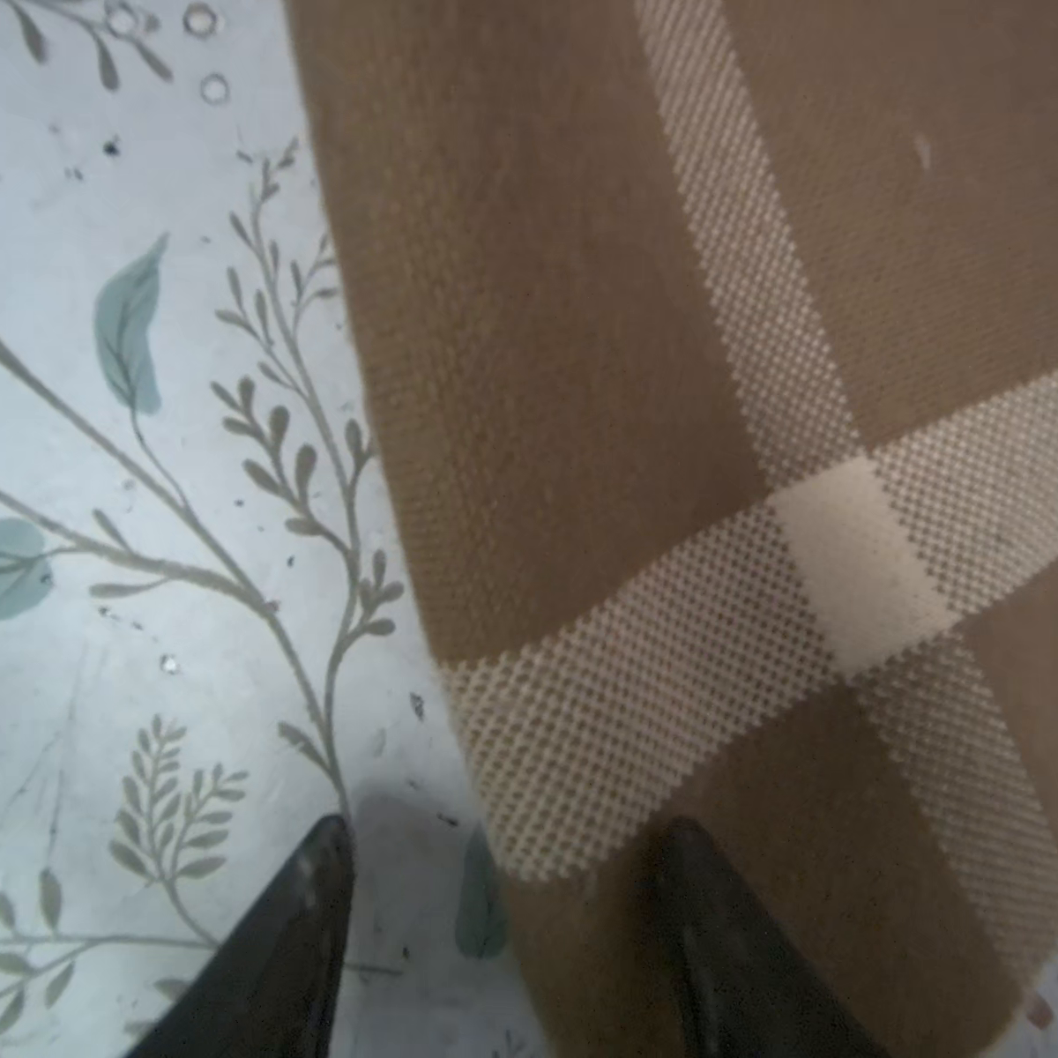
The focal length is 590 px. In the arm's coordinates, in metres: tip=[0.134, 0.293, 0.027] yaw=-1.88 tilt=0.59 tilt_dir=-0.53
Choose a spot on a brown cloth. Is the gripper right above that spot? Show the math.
Brown cloth: at (858, 317)
Going straight down, the gripper lands at: (500, 827)
Offset right in the image: about 0.065 m
Offset up in the image: about 0.089 m
Image right, in the arm's axes = (cos(yaw), sin(yaw)) = (cos(-1.88), sin(-1.88)) = (-0.304, -0.953)
Image up, in the arm's axes = (-sin(yaw), cos(yaw)) = (0.953, -0.304)
Move = offset right * image right + offset up * image up = 0.065 * (-0.304, -0.953) + 0.089 * (0.953, -0.304) = (0.065, -0.089) m
Target = tip + move = (0.134, 0.293) + (0.065, -0.089) = (0.199, 0.204) m
Distance to move = sqrt(0.065^2 + (-0.089)^2) = 0.110 m
Lined up (within 0.02 m)? 0.110 >= 0.02, so no
